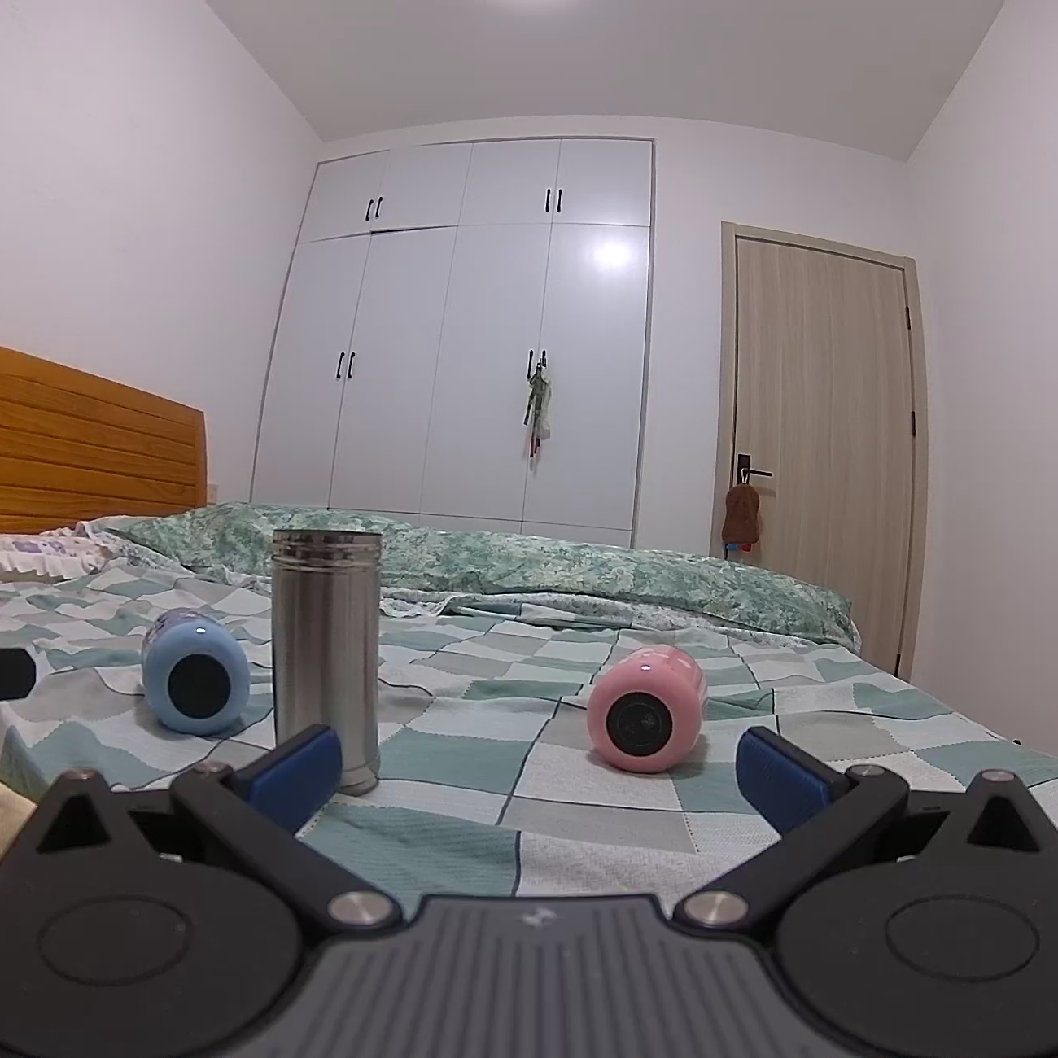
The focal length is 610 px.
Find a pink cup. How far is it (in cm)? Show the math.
Position in the image: (645, 706)
Edge pixels: (589, 700), (701, 716)
Size in the image = √((701 - 589)² + (716 - 700)²) = 113 px
Real size ≈ 7.8 cm
Distance from the camera = focal length × real size / size in the image = 610 × 7.8 / 113 = 42.1 cm
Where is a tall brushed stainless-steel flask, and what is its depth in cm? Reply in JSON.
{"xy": [325, 574], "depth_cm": 30.4}
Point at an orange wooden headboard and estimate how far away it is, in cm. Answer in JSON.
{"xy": [76, 449], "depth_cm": 140.8}
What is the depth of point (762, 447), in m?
2.245
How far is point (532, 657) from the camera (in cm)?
83.1
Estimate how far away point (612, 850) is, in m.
0.234
